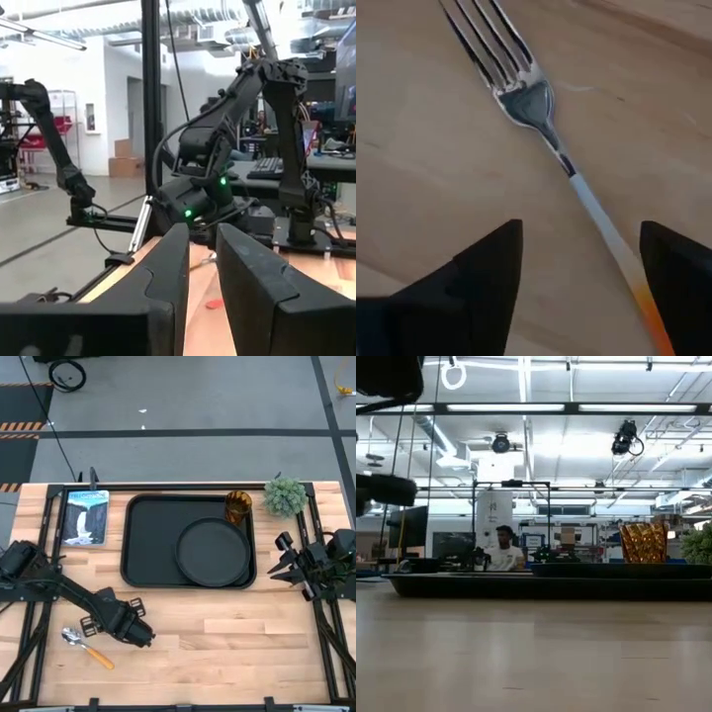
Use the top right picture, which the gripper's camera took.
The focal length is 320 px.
If you want to line up with the fork at pixel 533,104, is it a left or a right move? Answer: left
In the gripper's camera frame: up or down to point at the fork at pixel 533,104? Answer: up
